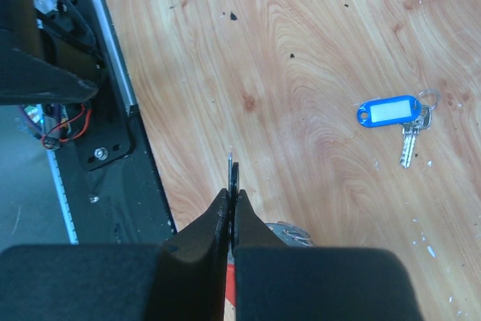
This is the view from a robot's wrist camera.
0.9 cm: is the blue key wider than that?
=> yes
